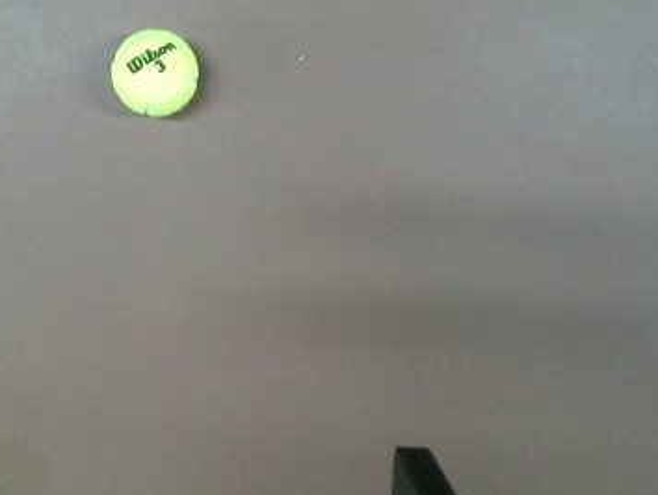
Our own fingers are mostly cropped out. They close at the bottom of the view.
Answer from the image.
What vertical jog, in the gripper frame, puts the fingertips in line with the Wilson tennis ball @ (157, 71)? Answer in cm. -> 13.7 cm up
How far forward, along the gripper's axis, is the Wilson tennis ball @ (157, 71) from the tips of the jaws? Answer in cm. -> 40.4 cm
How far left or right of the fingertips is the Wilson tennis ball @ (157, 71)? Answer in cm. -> 4.4 cm to the left
